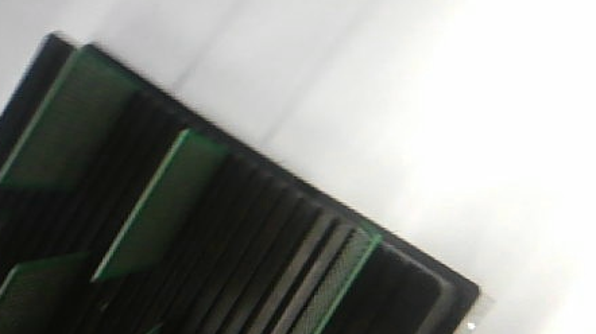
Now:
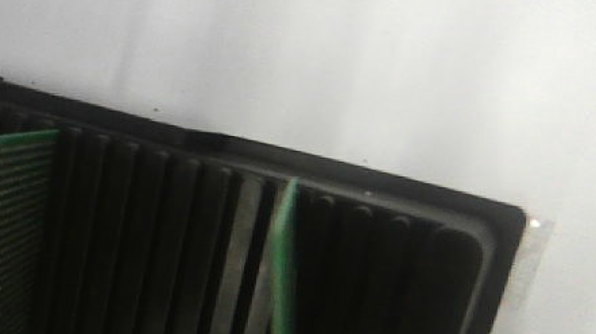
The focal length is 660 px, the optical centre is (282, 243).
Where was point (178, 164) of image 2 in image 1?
[289, 193]
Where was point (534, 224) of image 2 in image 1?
[483, 298]
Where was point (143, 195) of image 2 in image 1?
[262, 203]
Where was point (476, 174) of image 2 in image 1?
[460, 259]
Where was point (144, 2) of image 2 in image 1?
[300, 96]
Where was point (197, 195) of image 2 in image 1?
[293, 213]
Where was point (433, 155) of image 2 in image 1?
[438, 240]
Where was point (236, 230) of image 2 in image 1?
[309, 239]
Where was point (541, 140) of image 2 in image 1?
[503, 252]
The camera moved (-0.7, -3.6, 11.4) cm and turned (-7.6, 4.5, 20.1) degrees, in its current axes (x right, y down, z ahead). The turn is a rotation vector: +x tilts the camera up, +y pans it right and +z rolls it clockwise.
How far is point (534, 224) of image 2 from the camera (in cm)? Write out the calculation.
Match in image 1: (483, 298)
Lens distortion: small
Corrected for the turn = (483, 298) rotated by (7.6, -4.5, -20.1) degrees = (421, 149)
Shift in x = 421 − 534 = -113 px
Pixels from centre = 421 − 282 = 139 px
Depth = (focal length × move right − pixels from centre × move ahead) ÷ shift = (660 × (-0.7) − 139 × 11.4) ÷ (-113) = (-462 − 1584.6) ÷ (-113) = -2046.6 ÷ (-113) = 18.1 cm
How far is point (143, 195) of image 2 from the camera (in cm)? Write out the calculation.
Match in image 1: (262, 203)
Lens distortion: small
Corrected for the turn = (262, 203) rotated by (7.6, -4.5, -20.1) degrees = (182, 134)
Shift in y = 134 − 195 = -61 px
Pixels from centre = 134 − 243 = -109 px
Depth = (focal length × move down − pixels from centre × move ahead) ÷ shift = (660 × (-3.6) − (-109) × 11.4) ÷ (-61) = (-2376 − (-1242.6)) ÷ (-61) = -1133.4 ÷ (-61) = 18.6 cm
